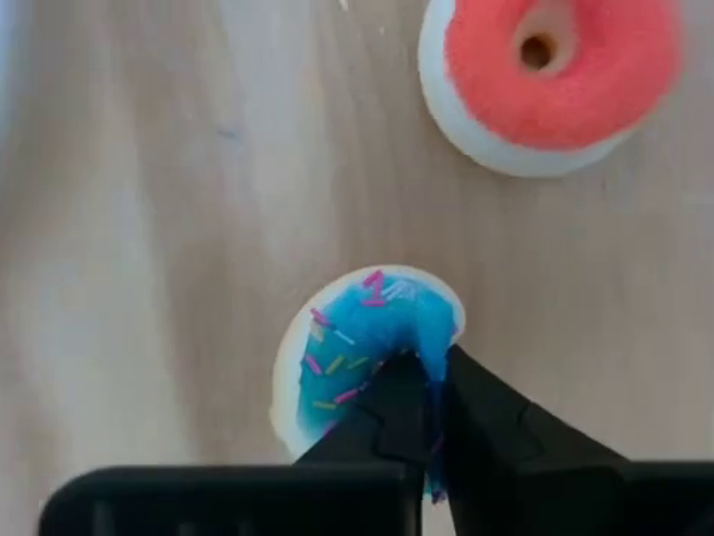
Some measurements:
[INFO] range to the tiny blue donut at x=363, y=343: 9.7 cm.
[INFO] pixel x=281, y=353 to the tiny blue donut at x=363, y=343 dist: 3.1 cm.
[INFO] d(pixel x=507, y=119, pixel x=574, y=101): 1.3 cm.
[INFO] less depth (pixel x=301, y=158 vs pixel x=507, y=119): Pixel x=507, y=119.
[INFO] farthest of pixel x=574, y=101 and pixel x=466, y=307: Pixel x=466, y=307.
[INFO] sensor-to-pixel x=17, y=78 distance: 11.0 cm.
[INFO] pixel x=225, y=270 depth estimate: 11.9 cm.
